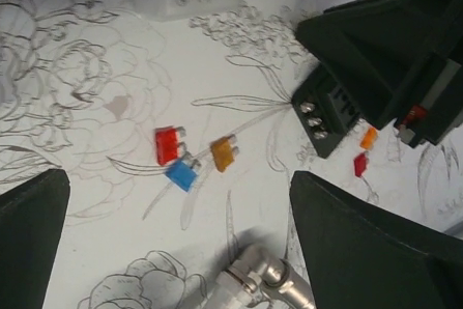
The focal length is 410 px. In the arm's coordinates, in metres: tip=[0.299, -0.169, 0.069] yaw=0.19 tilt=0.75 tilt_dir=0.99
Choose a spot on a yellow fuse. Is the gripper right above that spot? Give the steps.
Yellow fuse: at (224, 150)
Going straight down, the gripper lands at: (97, 125)
Error right in the image: about 0.080 m
Error up in the image: about -0.033 m
Image right, in the arm's axes = (cos(yaw), sin(yaw)) = (cos(0.19), sin(0.19)) = (0.982, 0.189)
Image up, in the arm's axes = (-sin(yaw), cos(yaw)) = (-0.189, 0.982)
Move = error right * image right + error up * image up = 0.080 * (0.982, 0.189) + (-0.033) * (-0.189, 0.982) = (0.085, -0.017) m
Target = tip + move = (0.299, -0.169) + (0.085, -0.017) = (0.384, -0.186) m
Distance to move = sqrt(0.085^2 + (-0.017)^2) = 0.087 m
Lined up (within 0.02 m)? 0.087 >= 0.02, so no
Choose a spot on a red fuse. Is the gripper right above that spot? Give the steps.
Red fuse: at (168, 147)
Going straight down, the gripper lands at: (97, 125)
Error right in the image: about 0.039 m
Error up in the image: about -0.021 m
Image right, in the arm's axes = (cos(yaw), sin(yaw)) = (cos(0.19), sin(0.19)) = (0.982, 0.189)
Image up, in the arm's axes = (-sin(yaw), cos(yaw)) = (-0.189, 0.982)
Move = error right * image right + error up * image up = 0.039 * (0.982, 0.189) + (-0.021) * (-0.189, 0.982) = (0.042, -0.013) m
Target = tip + move = (0.299, -0.169) + (0.042, -0.013) = (0.341, -0.182) m
Distance to move = sqrt(0.042^2 + (-0.013)^2) = 0.044 m
Lined up (within 0.02 m)? 0.044 >= 0.02, so no
